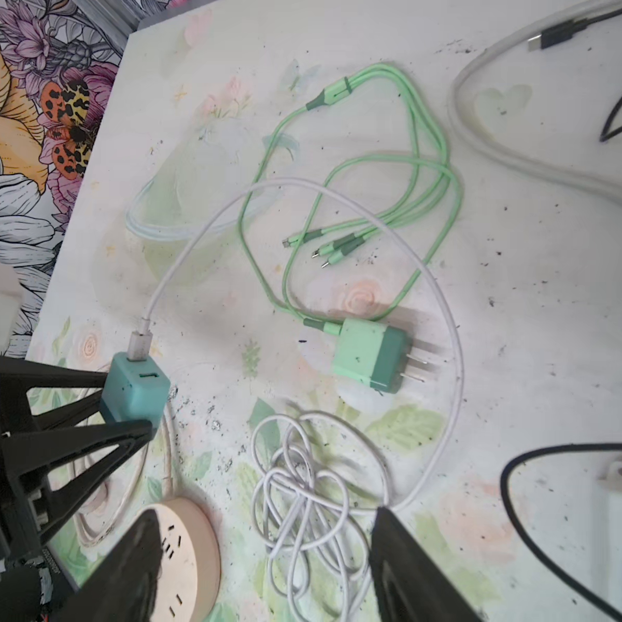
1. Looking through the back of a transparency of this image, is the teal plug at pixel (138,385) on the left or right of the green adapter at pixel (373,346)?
Right.
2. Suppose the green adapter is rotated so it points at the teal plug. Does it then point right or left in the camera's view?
Left.
